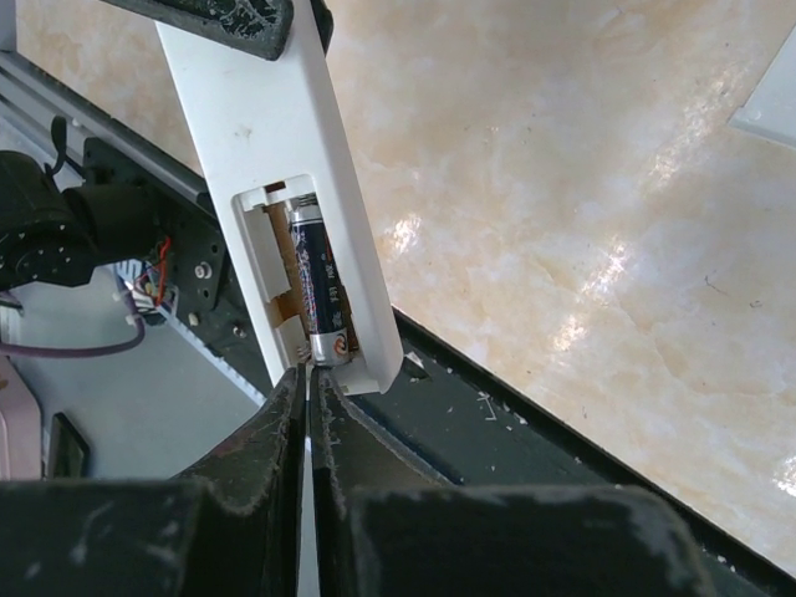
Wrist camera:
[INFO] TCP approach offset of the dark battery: 1.6 cm
